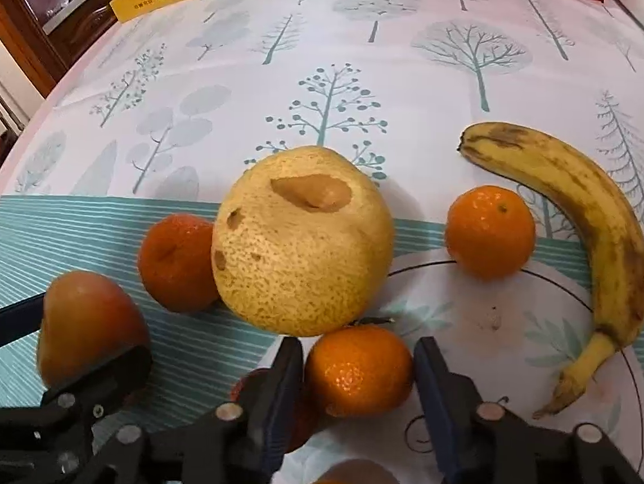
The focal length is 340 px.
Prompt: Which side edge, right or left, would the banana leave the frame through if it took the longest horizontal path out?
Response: left

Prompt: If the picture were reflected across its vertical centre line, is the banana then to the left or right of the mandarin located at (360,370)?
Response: left

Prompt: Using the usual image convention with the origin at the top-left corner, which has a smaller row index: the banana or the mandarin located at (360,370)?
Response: the banana

